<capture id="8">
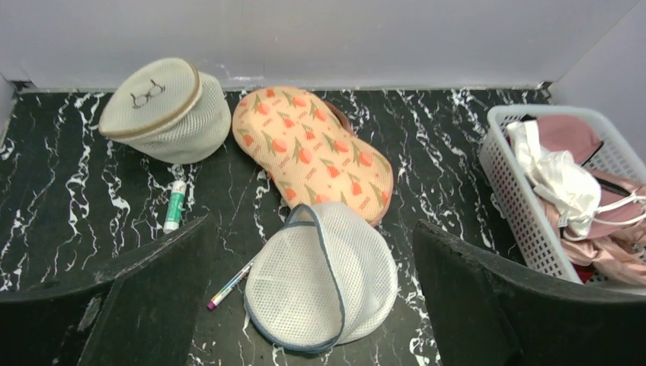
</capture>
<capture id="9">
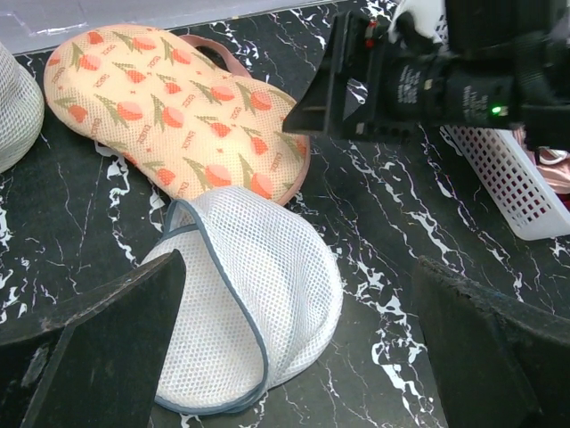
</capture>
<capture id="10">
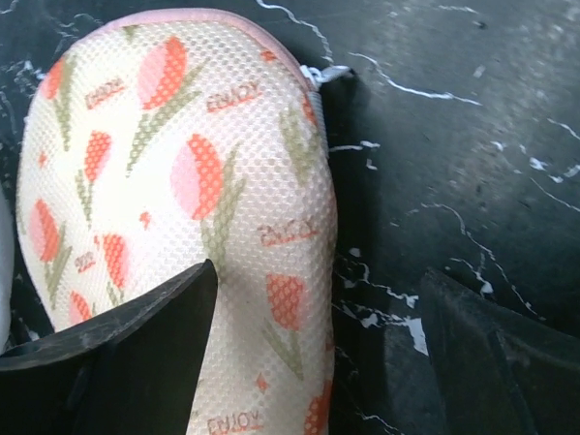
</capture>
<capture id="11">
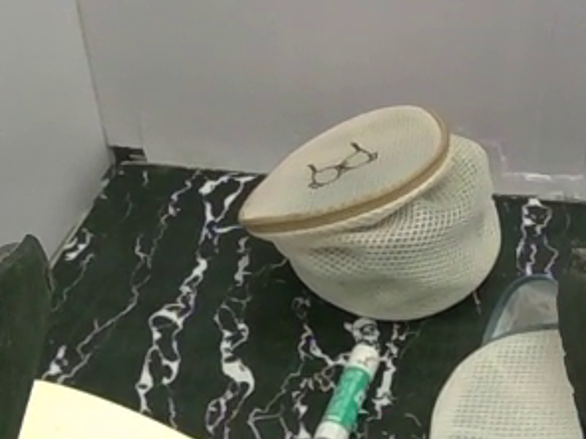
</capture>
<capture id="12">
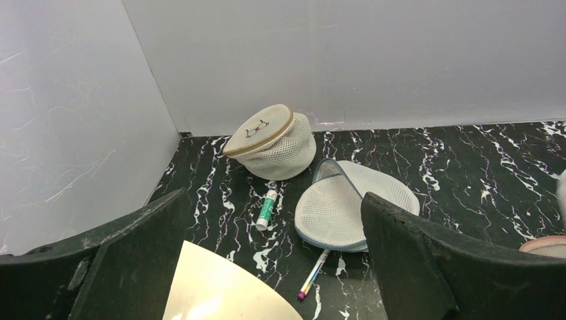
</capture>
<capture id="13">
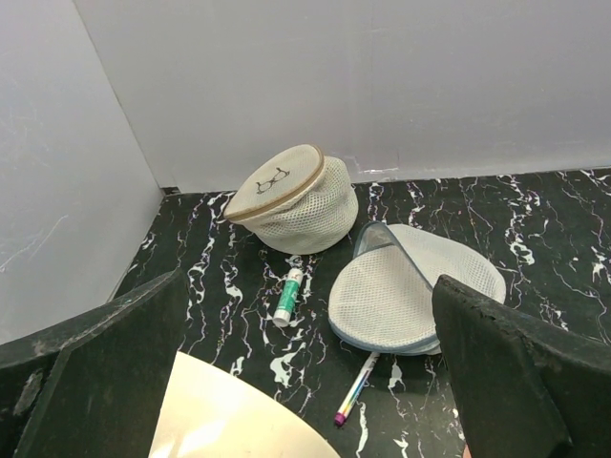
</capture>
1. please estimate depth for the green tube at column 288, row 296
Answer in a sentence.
The green tube at column 288, row 296 lies at roughly 51 centimetres from the camera.
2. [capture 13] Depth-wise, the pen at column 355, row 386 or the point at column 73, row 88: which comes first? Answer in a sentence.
Comparing how far the pen at column 355, row 386 and the point at column 73, row 88 are from the camera, the nearer is the pen at column 355, row 386.
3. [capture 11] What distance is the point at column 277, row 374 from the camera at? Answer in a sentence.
Along the camera's viewing axis, the point at column 277, row 374 is 59 centimetres out.
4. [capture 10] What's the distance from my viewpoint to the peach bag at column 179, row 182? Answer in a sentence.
The peach bag at column 179, row 182 sits 15 centimetres from the camera.
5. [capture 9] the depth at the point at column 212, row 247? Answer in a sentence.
The estimated depth of the point at column 212, row 247 from the camera is 32 centimetres.
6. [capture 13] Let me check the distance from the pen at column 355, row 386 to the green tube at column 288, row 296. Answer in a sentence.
Taking depth into account, the pen at column 355, row 386 and the green tube at column 288, row 296 are 14 centimetres apart.
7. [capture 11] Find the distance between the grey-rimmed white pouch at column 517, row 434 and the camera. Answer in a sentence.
Along the camera's viewing axis, the grey-rimmed white pouch at column 517, row 434 is 49 centimetres out.
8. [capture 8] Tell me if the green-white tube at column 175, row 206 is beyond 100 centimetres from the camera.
No.
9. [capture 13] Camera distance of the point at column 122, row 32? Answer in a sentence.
From where the picture was taken, the point at column 122, row 32 is about 61 centimetres away.
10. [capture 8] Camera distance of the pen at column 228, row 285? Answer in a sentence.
The camera's distance to the pen at column 228, row 285 comes out to 44 centimetres.
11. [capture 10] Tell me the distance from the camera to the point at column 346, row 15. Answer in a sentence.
Measured from the camera, the point at column 346, row 15 is 16 centimetres away.
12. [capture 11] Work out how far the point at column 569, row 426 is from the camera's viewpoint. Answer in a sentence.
The point at column 569, row 426 lies at roughly 49 centimetres from the camera.
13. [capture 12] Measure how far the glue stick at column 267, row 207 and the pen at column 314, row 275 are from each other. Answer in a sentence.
The glue stick at column 267, row 207 and the pen at column 314, row 275 sit about 15 centimetres from each other.
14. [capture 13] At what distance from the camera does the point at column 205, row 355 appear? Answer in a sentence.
The point at column 205, row 355 is at a depth of 49 centimetres.
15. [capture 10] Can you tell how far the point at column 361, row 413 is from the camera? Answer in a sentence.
From where the picture was taken, the point at column 361, row 413 is about 17 centimetres away.
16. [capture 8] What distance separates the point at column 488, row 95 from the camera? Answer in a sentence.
The photo places the point at column 488, row 95 at a depth of 76 centimetres.
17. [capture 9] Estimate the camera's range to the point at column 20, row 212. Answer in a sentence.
The z-distance from the camera to the point at column 20, row 212 is 40 centimetres.
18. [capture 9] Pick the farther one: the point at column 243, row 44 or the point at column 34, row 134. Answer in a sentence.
Of the pair the point at column 243, row 44 and the point at column 34, row 134, the one farther out is the point at column 243, row 44.
